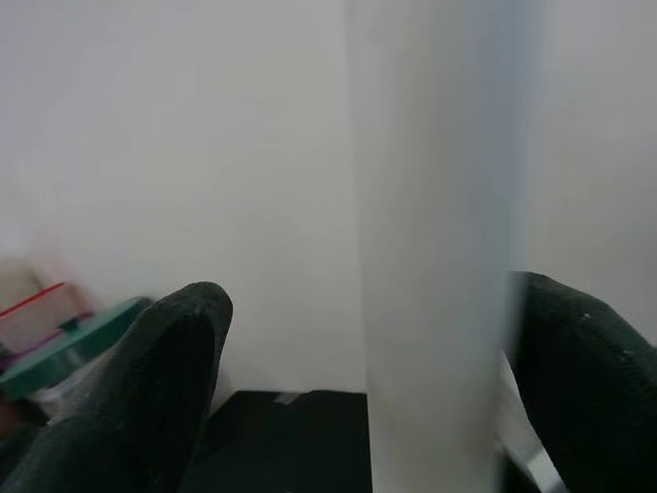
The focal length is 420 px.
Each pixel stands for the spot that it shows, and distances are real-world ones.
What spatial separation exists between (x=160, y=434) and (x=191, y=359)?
14mm

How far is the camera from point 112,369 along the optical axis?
0.063 m

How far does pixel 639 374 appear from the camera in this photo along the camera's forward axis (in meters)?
0.061

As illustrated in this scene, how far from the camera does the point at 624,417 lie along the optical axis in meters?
0.062

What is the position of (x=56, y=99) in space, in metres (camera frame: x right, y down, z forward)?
(-0.575, -0.301, 0.845)

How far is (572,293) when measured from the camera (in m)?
0.080

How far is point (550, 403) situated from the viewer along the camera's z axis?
0.077 meters

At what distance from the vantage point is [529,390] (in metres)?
0.083

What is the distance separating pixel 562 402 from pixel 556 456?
10 mm

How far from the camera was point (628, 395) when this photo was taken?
0.202 ft

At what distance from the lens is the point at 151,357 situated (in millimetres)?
66

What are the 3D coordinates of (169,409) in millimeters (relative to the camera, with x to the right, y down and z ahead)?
(-27, 27, 67)

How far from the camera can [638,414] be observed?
6.0cm

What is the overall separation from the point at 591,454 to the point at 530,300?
29 millimetres

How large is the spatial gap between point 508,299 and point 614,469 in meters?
0.035

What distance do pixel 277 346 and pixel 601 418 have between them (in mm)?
843

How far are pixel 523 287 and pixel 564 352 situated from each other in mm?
17

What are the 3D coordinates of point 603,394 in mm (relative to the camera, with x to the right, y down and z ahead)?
(43, 24, 65)
